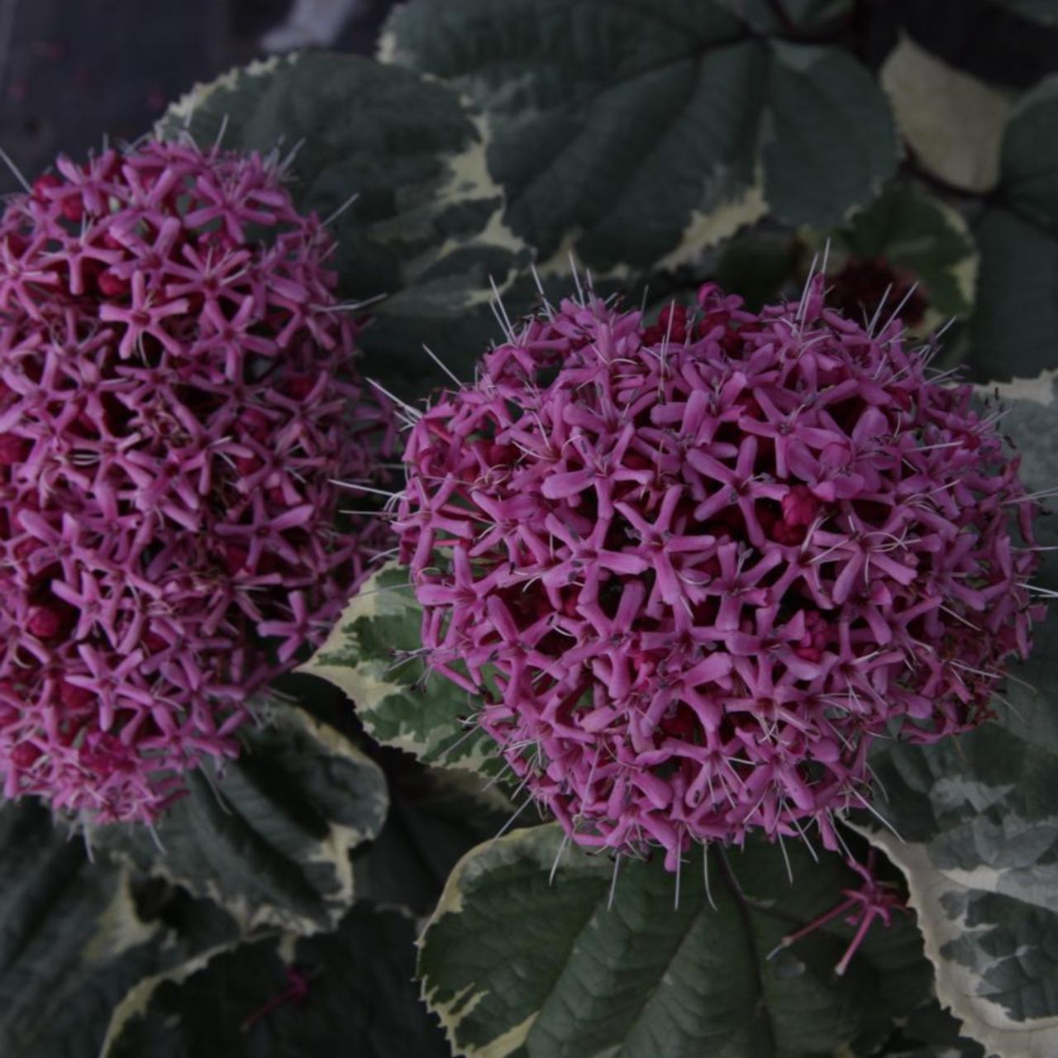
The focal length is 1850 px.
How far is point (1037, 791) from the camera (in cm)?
32.9
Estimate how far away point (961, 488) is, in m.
0.30
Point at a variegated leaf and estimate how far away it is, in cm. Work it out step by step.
Position in the image: (380, 198)
Opposite edges: (272, 61), (491, 337)
Size in the image = √((491 − 272)² + (337 − 61)²) = 352 px
Actual size ≈ 7.5 cm
Depth = focal length × actual size / size in the image = 1850 × 7.5 / 352 = 39.4 cm
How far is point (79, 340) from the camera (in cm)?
33.8
